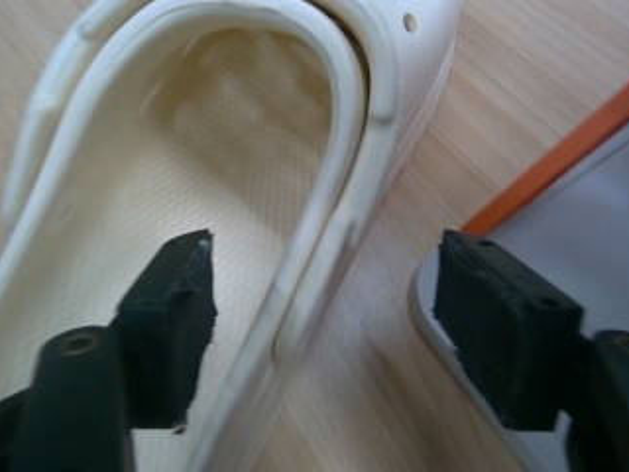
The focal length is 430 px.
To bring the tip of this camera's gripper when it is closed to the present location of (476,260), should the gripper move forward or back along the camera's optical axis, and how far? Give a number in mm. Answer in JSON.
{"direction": "back", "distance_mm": 23}

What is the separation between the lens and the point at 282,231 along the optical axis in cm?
16.8

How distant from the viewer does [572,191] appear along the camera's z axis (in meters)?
0.173

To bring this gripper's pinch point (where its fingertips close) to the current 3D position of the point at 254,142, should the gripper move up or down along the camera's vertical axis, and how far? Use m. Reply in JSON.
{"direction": "up", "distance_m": 0.046}

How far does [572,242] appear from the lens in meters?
0.165

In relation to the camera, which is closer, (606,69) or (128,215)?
(128,215)

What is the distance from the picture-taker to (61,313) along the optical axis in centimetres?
15.5

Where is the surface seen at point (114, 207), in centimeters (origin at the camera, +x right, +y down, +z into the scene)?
(-7.9, -1.1, 16.5)

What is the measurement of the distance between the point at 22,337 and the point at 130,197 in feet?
0.212

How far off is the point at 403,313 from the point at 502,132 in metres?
0.092

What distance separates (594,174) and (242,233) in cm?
14.2

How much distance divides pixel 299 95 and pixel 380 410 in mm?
128

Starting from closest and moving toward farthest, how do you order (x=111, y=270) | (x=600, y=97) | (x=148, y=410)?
(x=148, y=410)
(x=111, y=270)
(x=600, y=97)

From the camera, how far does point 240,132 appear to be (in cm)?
18.1

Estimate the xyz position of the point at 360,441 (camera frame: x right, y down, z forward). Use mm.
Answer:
(15, 69, 144)

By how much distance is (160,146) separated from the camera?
0.173 m

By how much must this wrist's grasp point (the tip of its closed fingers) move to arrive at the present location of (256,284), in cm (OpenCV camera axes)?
(-2.4, 1.2, 4.7)

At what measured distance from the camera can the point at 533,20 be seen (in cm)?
21.2

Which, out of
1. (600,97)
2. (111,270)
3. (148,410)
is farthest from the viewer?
(600,97)

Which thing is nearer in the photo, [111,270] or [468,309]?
[468,309]

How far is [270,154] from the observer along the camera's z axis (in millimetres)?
179

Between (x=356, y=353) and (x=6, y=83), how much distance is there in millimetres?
207

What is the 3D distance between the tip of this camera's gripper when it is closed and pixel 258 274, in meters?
0.055

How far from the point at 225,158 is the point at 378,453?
125 mm

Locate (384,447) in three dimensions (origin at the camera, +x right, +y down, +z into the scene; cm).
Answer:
(2.3, 7.1, 14.4)

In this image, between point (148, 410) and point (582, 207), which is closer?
point (148, 410)

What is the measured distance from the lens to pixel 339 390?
0.150 meters
